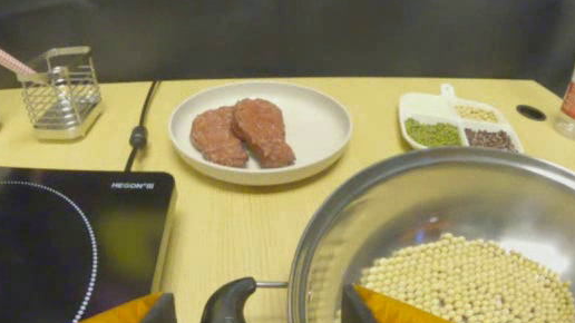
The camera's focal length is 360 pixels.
Q1. Please estimate how far the steel pot at (x=473, y=214) lies from the spot at (x=15, y=2). In m, please.
A1. 0.779 meters

Q2. Please estimate how far the spot at (x=387, y=82) lies from the spot at (x=106, y=304). In m, please.
A2. 0.575 meters

Q3. Please estimate how far the spot at (x=269, y=22) lies from the spot at (x=44, y=268). In m, please.
A3. 0.547 meters

Q4. Please estimate how far the spot at (x=437, y=54) lies from the spot at (x=515, y=277). In m, please.
A4. 0.549 meters

Q5. distance from camera to the spot at (x=44, y=268)? In m, please.
A5. 0.179 meters

